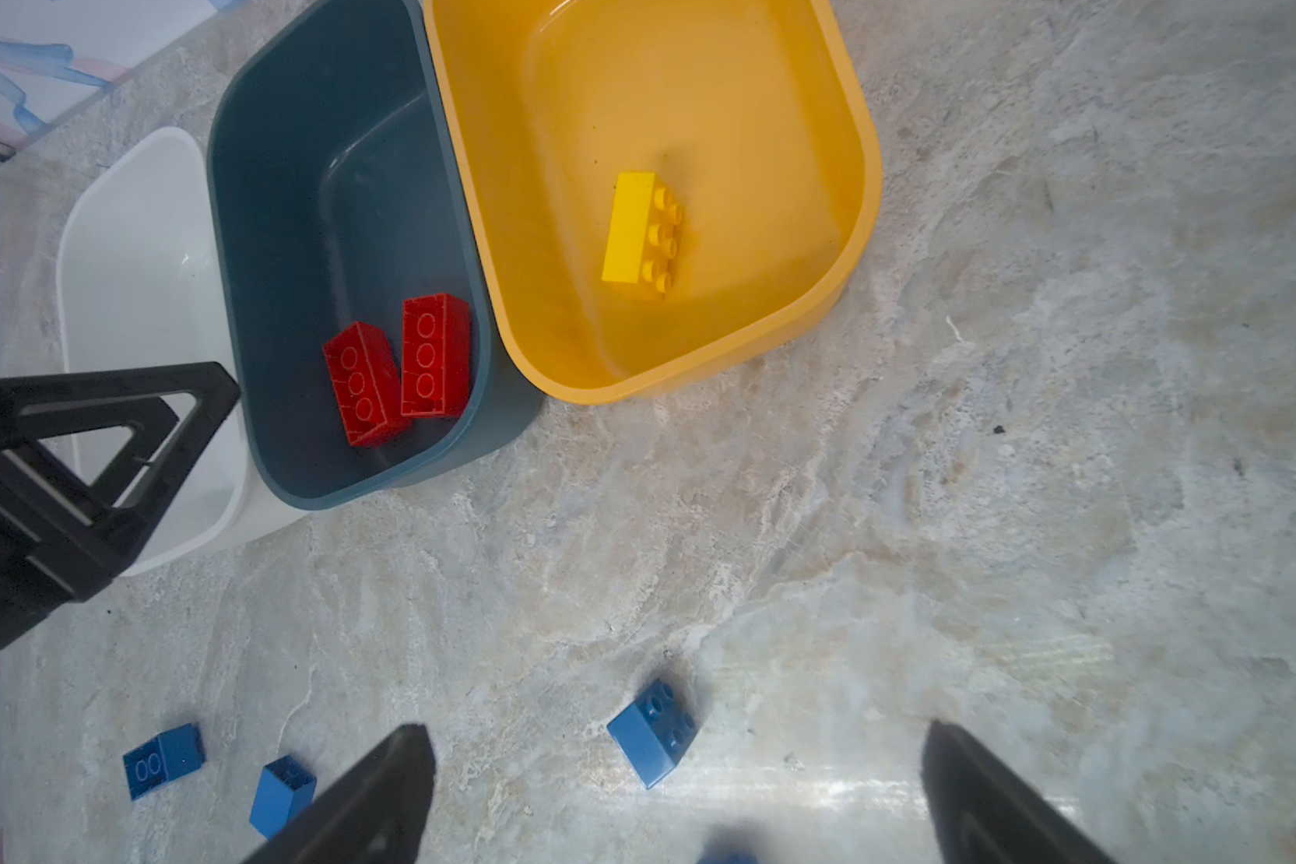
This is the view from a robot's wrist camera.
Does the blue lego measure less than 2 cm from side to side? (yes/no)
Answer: No
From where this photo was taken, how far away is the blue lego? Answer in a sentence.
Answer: The blue lego sits about 23.5 cm away.
